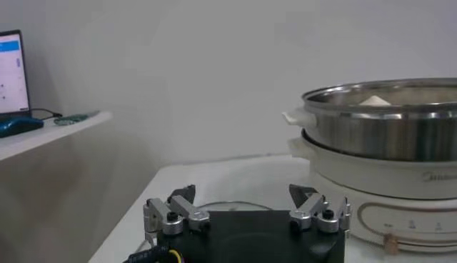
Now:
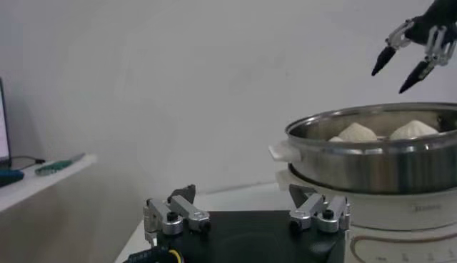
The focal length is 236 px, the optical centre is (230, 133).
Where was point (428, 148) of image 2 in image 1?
[451, 115]
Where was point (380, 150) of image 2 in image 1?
[400, 115]
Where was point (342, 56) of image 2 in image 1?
[368, 28]
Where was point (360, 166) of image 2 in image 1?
[377, 131]
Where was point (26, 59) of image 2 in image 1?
[44, 12]
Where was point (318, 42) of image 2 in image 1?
[343, 12]
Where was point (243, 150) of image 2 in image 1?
[255, 120]
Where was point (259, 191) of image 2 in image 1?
[268, 162]
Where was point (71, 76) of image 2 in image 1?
[89, 33]
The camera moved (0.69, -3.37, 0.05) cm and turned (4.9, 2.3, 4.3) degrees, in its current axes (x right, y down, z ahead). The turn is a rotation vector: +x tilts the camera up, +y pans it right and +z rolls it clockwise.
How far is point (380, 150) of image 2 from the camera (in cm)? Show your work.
Match in image 1: (400, 115)
Lens distortion: small
With the camera's turn undone = (400, 115) rotated by (-4.9, -2.3, -4.3) degrees = (384, 123)
Parallax in y = 123 − 150 = -27 px
Pixels from centre = 123 − 133 = -10 px
Depth = (focal length × move down − pixels from centre × move ahead) / parallax = (236 × (-3.37) − (-10) × 0.05) / (-27) = (-795.32 − (-0.5)) / (-27) = -794.82 / (-27) = 29.4 cm
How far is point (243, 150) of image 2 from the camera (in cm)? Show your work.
Match in image 1: (255, 120)
Lens distortion: small
With the camera's turn undone = (255, 120) rotated by (-4.9, -2.3, -4.3) degrees = (245, 139)
Parallax in y = 139 − 150 = -11 px
Pixels from centre = 139 − 133 = 6 px
Depth = (focal length × move down − pixels from centre × move ahead) / parallax = (236 × (-3.37) − 6 × 0.05) / (-11) = (-795.32 − 0.3) / (-11) = -795.62 / (-11) = 72.3 cm
